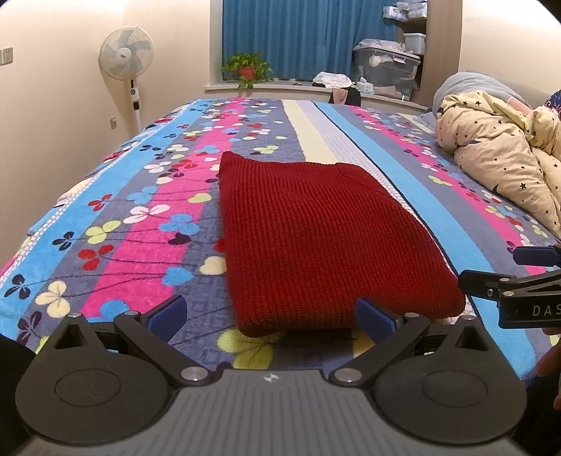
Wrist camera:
In this picture, how far from the camera is pixel [293, 69]? Its depth is about 228 cm.
Find the floral striped blanket. Give the pixel, then the depth in centimetres. (Use absent if it's out of view.) [140, 210], 43 cm
Which of these two is further from the camera: pixel [148, 62], pixel [298, 259]? That's pixel [148, 62].
